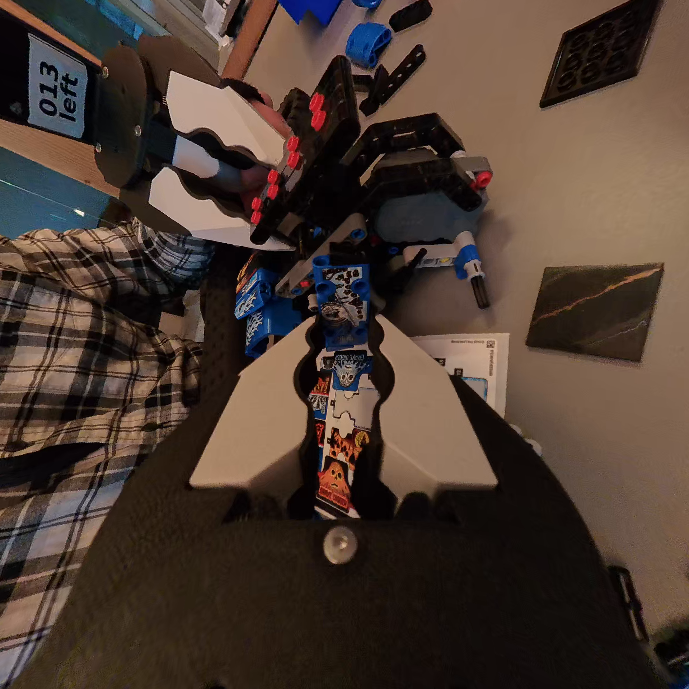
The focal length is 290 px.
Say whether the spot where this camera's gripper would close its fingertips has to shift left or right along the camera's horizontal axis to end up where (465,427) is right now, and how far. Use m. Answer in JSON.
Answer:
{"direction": "right", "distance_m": 0.031}

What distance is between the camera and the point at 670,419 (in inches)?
3.35

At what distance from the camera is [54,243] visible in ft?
1.118

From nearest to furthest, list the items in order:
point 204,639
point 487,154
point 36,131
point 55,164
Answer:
1. point 204,639
2. point 487,154
3. point 36,131
4. point 55,164

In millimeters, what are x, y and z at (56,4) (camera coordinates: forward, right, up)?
(2725, -2718, 3205)

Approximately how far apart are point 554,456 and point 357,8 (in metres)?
0.417

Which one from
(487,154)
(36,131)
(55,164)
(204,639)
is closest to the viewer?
(204,639)

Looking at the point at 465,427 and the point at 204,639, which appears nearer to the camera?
the point at 204,639

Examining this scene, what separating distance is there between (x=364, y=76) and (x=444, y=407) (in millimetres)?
279

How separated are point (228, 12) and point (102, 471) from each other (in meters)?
0.753

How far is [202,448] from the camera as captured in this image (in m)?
0.070

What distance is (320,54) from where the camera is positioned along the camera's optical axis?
12.92 inches

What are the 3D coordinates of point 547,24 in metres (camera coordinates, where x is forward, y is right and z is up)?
(0.139, 0.097, 0.153)

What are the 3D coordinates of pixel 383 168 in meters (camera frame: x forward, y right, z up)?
(0.107, 0.014, 0.065)

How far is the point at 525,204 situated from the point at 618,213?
34 mm

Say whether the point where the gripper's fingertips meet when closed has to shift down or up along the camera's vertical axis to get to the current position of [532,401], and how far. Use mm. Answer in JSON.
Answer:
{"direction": "down", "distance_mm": 37}

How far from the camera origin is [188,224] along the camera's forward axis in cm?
16.5

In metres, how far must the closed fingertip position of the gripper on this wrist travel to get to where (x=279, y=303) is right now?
0.042

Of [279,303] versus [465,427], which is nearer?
[465,427]

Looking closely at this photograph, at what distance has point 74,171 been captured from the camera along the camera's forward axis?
60.0 cm

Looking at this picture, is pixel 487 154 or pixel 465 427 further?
pixel 487 154

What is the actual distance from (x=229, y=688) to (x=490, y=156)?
197 millimetres

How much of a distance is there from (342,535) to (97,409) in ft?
1.084

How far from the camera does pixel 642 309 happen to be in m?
0.094

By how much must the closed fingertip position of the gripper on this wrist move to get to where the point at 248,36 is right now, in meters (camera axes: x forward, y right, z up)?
(0.380, -0.178, 0.552)

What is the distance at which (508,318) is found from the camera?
12.4 cm

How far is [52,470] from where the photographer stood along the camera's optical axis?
23.0 centimetres
